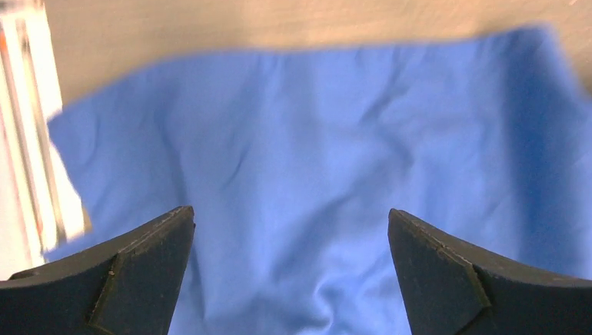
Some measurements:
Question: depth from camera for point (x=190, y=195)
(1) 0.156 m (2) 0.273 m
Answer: (2)

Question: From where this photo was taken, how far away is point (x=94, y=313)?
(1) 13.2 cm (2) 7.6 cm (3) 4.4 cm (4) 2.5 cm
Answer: (2)

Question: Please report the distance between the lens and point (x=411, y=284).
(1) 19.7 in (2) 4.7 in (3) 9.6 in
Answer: (2)

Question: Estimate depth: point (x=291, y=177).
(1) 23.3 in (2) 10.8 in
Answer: (2)

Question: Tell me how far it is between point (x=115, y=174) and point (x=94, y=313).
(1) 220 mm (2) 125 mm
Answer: (1)

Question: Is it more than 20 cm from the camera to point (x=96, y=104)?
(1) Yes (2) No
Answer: (1)

